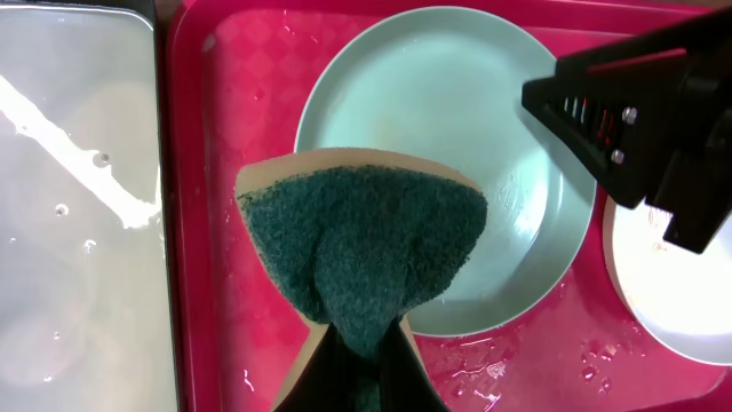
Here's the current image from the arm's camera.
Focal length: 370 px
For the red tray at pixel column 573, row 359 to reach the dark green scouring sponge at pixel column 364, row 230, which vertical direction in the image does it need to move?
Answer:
up
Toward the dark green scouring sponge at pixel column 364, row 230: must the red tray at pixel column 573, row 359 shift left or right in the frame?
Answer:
left
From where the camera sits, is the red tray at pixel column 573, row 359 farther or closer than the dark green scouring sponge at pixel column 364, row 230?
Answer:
farther
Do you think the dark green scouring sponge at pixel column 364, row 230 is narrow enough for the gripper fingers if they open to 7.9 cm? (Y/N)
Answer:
Y
